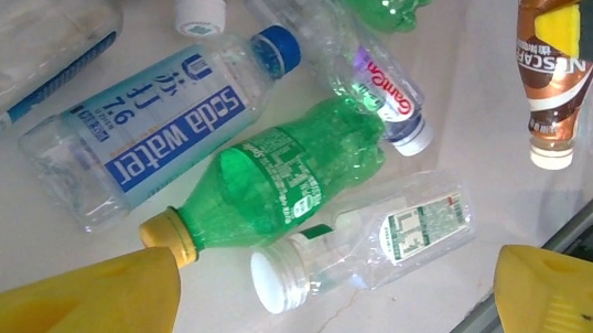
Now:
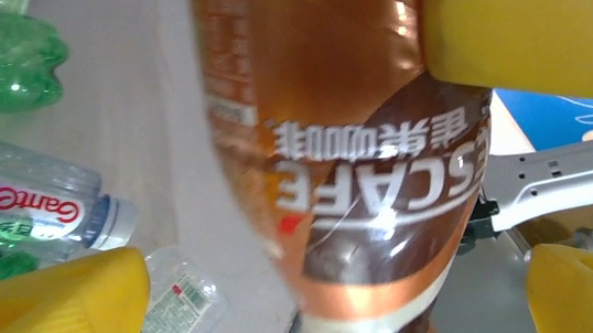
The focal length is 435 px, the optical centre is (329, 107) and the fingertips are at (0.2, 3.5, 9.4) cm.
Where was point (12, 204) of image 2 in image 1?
[380, 84]
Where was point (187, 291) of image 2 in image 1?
[456, 207]
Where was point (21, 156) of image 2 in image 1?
[389, 56]
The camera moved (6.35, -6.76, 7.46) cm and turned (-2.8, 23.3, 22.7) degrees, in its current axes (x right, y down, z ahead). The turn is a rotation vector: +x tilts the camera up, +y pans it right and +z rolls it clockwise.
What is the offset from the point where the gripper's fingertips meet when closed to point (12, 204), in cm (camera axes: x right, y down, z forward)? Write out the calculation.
Same point in image 1: (380, 84)
Lens distortion: small
With the camera's turn undone = (380, 84) rotated by (2.8, -23.3, -22.7) degrees = (186, 79)
Parallax in x = 186 - 12 = 174 px
Pixels from centre = 186 - 329 = -143 px
Depth = (focal length × move right - pixels from centre × move ahead) / parallax = (435 × 6.35 - (-143) × 7.46) / 174 = (2762.25 - (-1066.78)) / 174 = 3829.03 / 174 = 22.0 cm
Right of the camera ≈ -16.2 cm
Down from the camera ≈ 5.0 cm
From the fingertips = (right, down, depth) - fingertips = (-16.2, 5.0, 22.0) - (0.2, 3.5, 9.4) = (-16.4, 1.5, 12.6) cm
Would the fingertips close on that exact spot? no
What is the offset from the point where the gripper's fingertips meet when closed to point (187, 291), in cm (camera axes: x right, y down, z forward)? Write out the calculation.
Same point in image 1: (456, 207)
Lens distortion: small
With the camera's turn undone = (456, 207) rotated by (2.8, -23.3, -22.7) degrees = (303, 161)
Parallax in y = 161 - 291 = -130 px
Pixels from centre = 161 - 107 = 54 px
Depth = (focal length × move down - pixels from centre × move ahead) / parallax = (435 × (-6.76) - 54 × 7.46) / (-130) = (-2940.6 - 402.84) / (-130) = -3343.44 / (-130) = 25.7 cm
Right of the camera = (x - centre x) × depth / focal length = (187 - 329) × 25.7 / 435 = -8.4 cm
Down from the camera = (y - centre y) × depth / focal length = (291 - 107) × 25.7 / 435 = 10.9 cm
From the fingertips = (right, down, depth) - fingertips = (-8.4, 10.9, 25.7) - (0.2, 3.5, 9.4) = (-8.6, 7.4, 16.3) cm
Would the fingertips close on that exact spot? no
